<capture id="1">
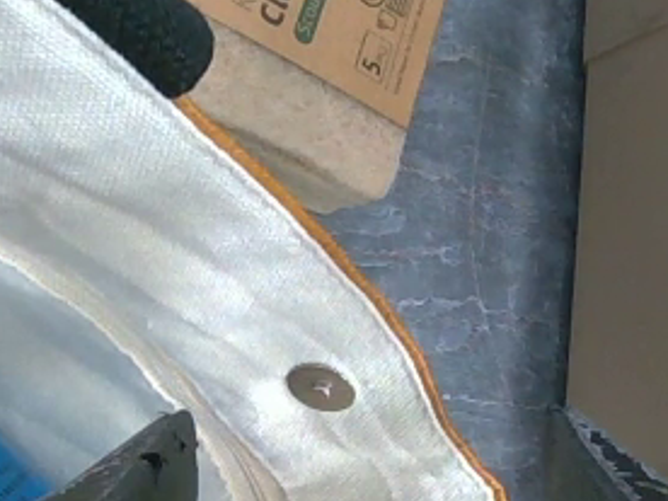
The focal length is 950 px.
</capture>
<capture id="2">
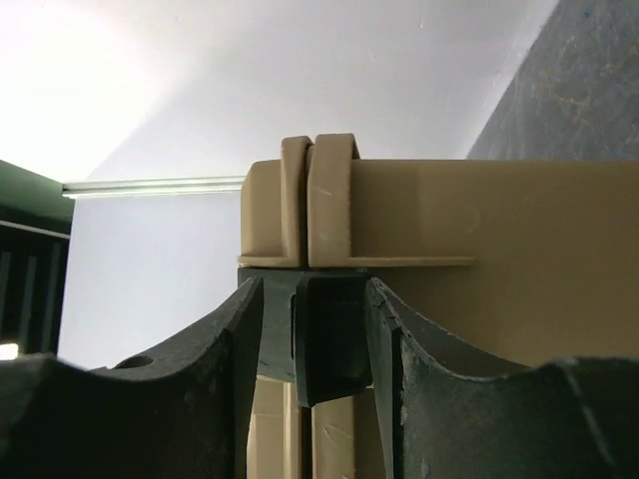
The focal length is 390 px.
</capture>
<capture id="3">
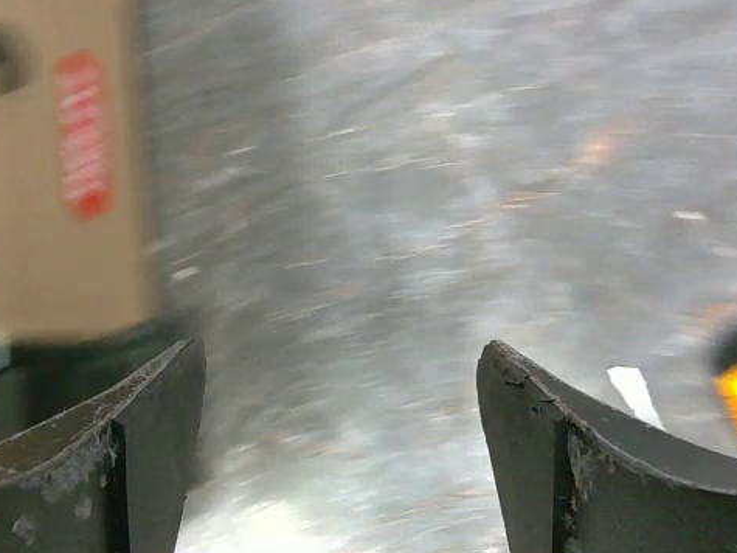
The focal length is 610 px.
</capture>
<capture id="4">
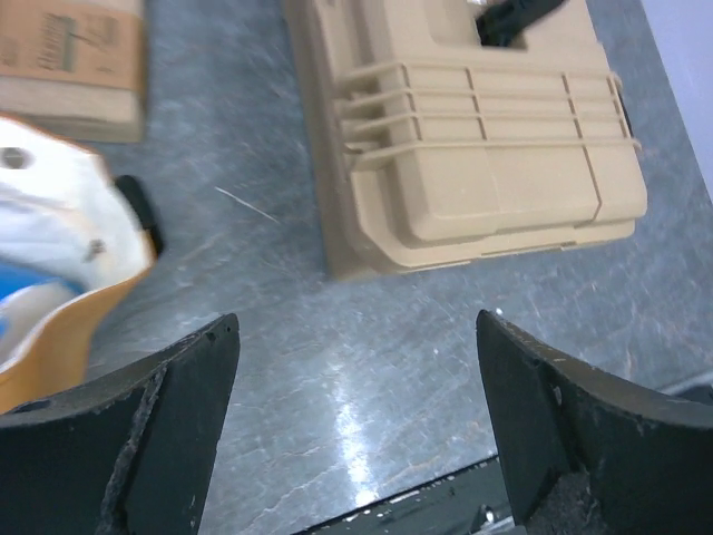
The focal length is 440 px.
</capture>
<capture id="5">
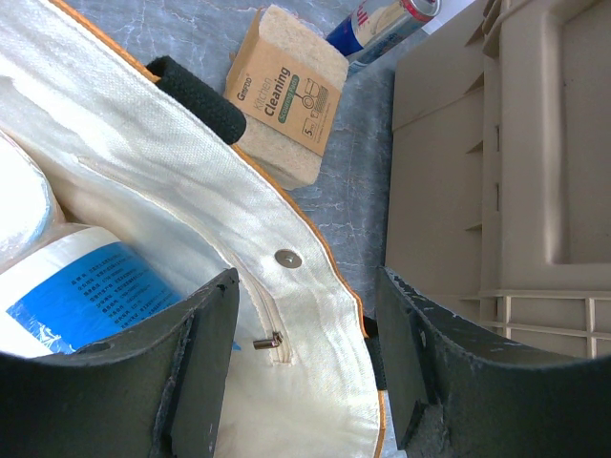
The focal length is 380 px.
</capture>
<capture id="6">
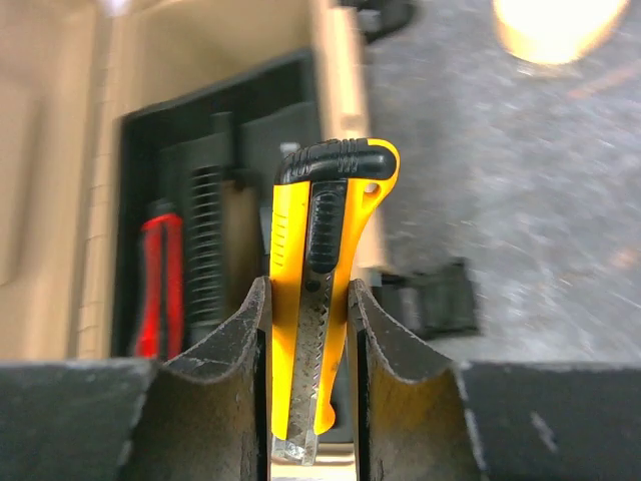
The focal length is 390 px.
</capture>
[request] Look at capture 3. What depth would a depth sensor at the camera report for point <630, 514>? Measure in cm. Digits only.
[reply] 7.3
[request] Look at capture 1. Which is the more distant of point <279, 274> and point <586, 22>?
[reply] point <586, 22>
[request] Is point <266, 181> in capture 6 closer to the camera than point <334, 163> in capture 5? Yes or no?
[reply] yes
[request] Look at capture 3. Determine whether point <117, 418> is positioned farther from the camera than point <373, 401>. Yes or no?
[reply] no
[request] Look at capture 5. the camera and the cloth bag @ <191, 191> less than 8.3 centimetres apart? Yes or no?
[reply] no
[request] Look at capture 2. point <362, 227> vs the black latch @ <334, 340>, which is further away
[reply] point <362, 227>
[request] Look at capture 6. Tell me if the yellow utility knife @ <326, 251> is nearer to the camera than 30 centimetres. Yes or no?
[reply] yes
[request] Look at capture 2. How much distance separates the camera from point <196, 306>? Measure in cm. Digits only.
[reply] 88.6
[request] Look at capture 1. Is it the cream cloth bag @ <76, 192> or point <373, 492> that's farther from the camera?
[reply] point <373, 492>
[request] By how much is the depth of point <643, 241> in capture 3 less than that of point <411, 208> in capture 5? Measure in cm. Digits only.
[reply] 9.9
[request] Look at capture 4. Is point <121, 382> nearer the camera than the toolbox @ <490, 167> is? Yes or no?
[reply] yes
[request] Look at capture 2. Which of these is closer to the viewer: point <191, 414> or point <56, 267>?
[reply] point <191, 414>
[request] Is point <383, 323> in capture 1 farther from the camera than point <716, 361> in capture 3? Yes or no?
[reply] no
